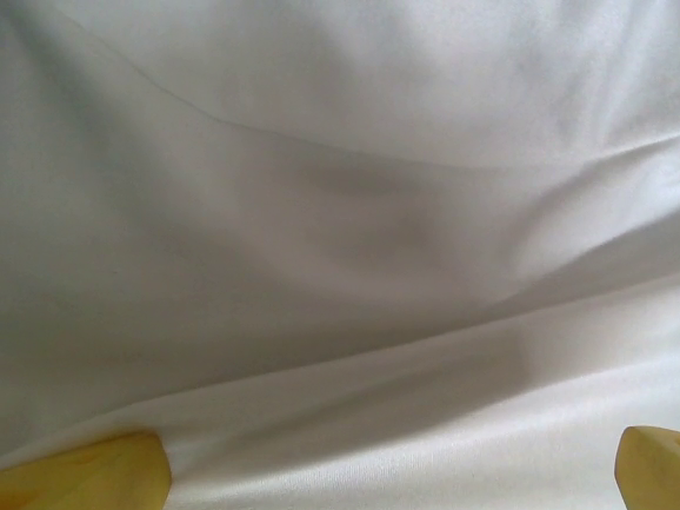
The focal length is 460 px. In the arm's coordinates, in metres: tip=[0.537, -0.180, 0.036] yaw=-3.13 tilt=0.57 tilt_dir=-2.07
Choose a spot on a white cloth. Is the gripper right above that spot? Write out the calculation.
White cloth: pixel (388, 253)
Spot straight below the gripper: (370, 432)
Gap right in the picture ≈ 0.004 m
Gap up in the picture ≈ 0.041 m
Picture right, in the arm's axes = (cos(yaw), sin(yaw)) = (cos(-3.13), sin(-3.13)) = (-1.000, -0.012)
Picture up, in the arm's axes = (-sin(yaw), cos(yaw)) = (0.012, -1.000)
Move = gap right * picture right + gap up * picture up = 0.004 * (-1.000, -0.012) + 0.041 * (0.012, -1.000) = (-0.004, -0.041) m
New position = tip + move = (0.537, -0.180) + (-0.004, -0.041) = (0.533, -0.221) m
Distance to move = sqrt((-0.004)^2 + (-0.041)^2) = 0.041 m
Lined up (within 0.02 m)? 0.041 >= 0.02, so no
